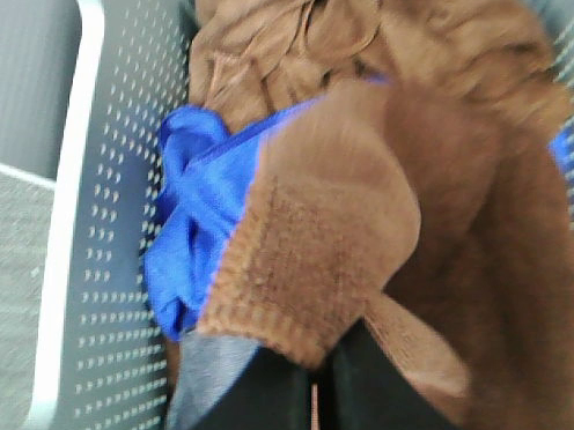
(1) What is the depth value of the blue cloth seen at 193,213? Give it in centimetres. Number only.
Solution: 33.4
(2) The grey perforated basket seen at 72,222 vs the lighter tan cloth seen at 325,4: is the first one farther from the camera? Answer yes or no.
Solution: No.
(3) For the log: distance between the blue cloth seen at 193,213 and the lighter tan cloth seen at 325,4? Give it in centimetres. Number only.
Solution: 15.6
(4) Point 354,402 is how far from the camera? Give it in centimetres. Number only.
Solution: 7.8
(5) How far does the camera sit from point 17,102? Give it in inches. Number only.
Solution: 17.4
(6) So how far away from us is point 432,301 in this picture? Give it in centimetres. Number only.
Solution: 30.0
